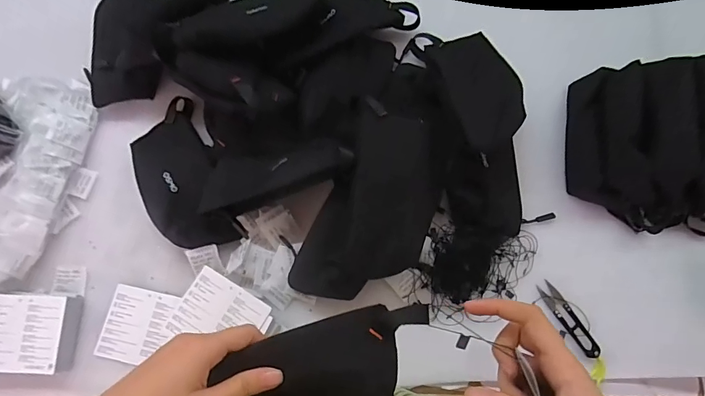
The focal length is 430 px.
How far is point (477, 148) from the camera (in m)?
0.51
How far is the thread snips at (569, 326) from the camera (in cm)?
51.7
